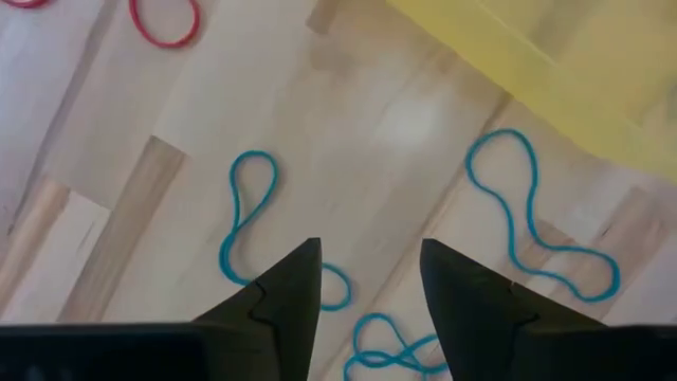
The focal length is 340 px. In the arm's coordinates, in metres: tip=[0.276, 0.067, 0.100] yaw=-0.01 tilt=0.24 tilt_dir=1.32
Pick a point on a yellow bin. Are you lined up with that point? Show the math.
Yellow bin: pixel (579, 54)
Spot straight below the gripper: (349, 207)
Error right in the picture ≈ 0.131 m
Error up in the picture ≈ 0.087 m
Picture right, in the arm's axes = (cos(yaw), sin(yaw)) = (cos(-0.01), sin(-0.01)) = (1.000, -0.010)
Picture up, in the arm's axes = (-sin(yaw), cos(yaw)) = (0.010, 1.000)
Move = error right * picture right + error up * picture up = 0.131 * (1.000, -0.010) + 0.087 * (0.010, 1.000) = (0.132, 0.086) m
Goal = tip + move = (0.276, 0.067) + (0.132, 0.086) = (0.408, 0.153) m
Length of the move = sqrt(0.132^2 + 0.086^2) = 0.158 m
Lined up (within 0.02 m)? 0.158 >= 0.02, so no
